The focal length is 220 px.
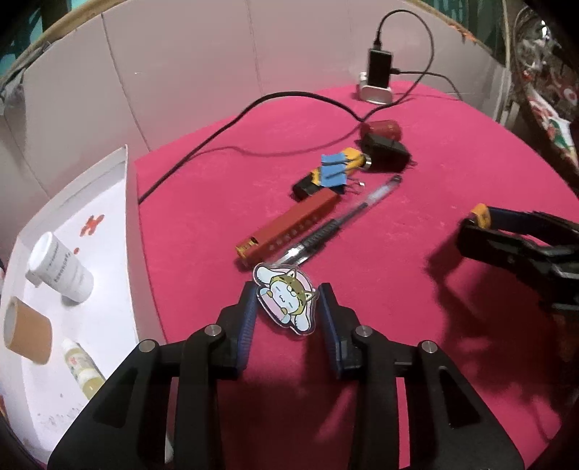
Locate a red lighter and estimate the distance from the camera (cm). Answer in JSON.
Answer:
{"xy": [290, 226], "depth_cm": 13.9}

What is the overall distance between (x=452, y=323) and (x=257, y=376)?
0.123 meters

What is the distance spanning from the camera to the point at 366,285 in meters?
0.130

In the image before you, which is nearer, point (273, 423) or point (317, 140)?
point (273, 423)

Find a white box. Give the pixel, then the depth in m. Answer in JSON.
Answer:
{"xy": [132, 231], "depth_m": 0.137}

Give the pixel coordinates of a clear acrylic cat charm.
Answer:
(286, 302)

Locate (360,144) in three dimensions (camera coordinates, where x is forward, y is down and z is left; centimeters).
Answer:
(22.3, -10.2, -8.1)

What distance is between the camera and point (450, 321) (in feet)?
0.349

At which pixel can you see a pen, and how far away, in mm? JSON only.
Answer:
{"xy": [347, 217], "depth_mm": 156}

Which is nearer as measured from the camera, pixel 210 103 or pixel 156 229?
pixel 156 229

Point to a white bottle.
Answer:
(60,268)

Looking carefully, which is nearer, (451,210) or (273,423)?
(273,423)

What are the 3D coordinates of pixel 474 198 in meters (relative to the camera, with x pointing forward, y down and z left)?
(0.164, -0.039, -0.188)

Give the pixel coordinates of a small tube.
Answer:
(83,369)

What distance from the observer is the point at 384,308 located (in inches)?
4.71

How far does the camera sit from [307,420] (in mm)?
86

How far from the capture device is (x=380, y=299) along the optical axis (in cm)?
12.3

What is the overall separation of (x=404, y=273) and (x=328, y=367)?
7.6cm

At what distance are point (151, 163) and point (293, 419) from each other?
31.3 centimetres

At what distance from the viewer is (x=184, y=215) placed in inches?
7.10

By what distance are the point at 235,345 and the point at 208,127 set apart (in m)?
0.313

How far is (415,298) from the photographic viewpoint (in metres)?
0.120

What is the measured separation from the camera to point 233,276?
14.2cm
